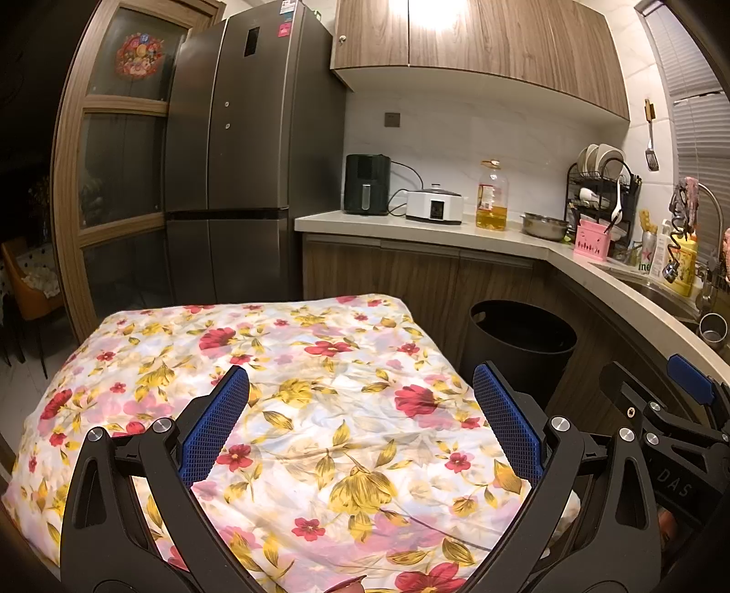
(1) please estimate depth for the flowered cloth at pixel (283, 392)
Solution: 35.8 cm
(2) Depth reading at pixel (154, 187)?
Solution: 108.4 cm
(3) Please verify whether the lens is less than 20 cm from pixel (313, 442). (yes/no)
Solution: no
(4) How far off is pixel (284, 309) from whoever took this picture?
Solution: 63.5 cm
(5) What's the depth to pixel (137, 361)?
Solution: 35.3 cm
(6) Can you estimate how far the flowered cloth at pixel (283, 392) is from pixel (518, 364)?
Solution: 35.2 cm
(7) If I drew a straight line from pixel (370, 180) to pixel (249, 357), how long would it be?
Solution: 106.4 cm
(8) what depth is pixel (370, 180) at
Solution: 125.0 cm
